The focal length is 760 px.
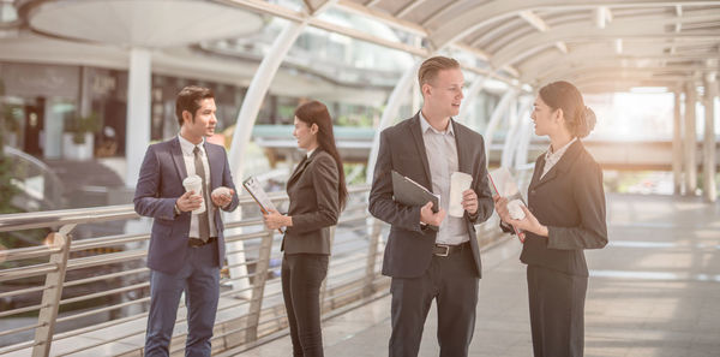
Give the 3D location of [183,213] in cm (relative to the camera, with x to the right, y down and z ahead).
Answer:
(-85, 17, 363)

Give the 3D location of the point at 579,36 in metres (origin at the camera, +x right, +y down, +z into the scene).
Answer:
(3.28, -2.12, 11.35)

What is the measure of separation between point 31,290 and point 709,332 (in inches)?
190

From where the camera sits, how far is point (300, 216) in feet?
12.2

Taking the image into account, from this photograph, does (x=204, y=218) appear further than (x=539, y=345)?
Yes

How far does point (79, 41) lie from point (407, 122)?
2911 centimetres

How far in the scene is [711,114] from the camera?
21875 mm

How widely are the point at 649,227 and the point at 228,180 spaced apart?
12087 mm

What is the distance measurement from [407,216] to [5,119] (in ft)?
86.2

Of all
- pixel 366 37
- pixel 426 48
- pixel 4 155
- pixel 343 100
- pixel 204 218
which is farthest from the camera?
pixel 343 100

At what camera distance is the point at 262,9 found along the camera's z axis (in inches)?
234

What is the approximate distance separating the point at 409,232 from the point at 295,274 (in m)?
0.82

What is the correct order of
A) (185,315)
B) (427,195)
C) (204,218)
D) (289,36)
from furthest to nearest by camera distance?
(289,36) → (185,315) → (204,218) → (427,195)

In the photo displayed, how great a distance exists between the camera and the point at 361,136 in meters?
36.0

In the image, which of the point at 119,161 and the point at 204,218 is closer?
the point at 204,218

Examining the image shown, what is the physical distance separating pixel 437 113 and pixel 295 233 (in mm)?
1016

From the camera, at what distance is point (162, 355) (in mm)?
3637

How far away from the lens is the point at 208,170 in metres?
3.80

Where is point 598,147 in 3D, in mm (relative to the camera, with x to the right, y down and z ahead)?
(11269, -1476, 35812)

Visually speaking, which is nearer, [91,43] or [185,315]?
[185,315]

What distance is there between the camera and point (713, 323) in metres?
6.11

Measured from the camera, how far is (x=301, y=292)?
12.3 feet

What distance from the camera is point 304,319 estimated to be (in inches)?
149
